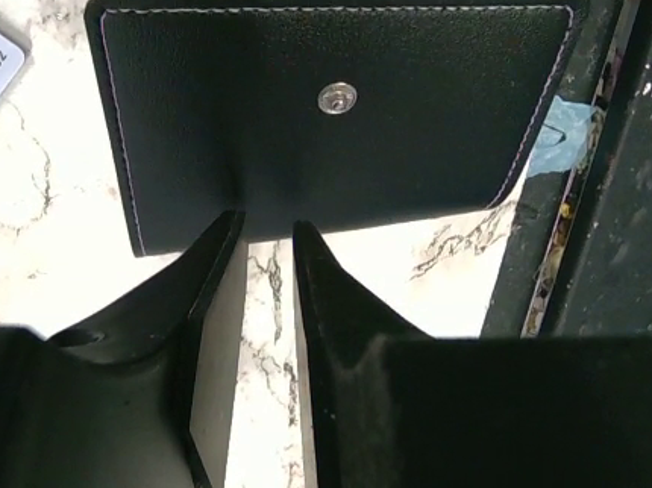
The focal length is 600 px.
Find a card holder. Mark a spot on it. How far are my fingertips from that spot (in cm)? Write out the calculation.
Where the fingertips would meet: pixel (265, 235), depth: about 14.9 cm
Card holder: pixel (217, 73), depth: about 12.6 cm
Ahead = object depth - fingertip depth = 12.6 - 14.9 = -2.3 cm
Right of the fingertips: about -0.9 cm
Down from the fingertips: about -3.7 cm
Distance = sqrt(ahead^2 + right^2 + down^2) = sqrt((-2.3)^2 + (-0.9)^2 + (-3.7)^2) = 4.4 cm
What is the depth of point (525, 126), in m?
0.145
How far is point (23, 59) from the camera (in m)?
0.147
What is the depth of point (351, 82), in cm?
13.1
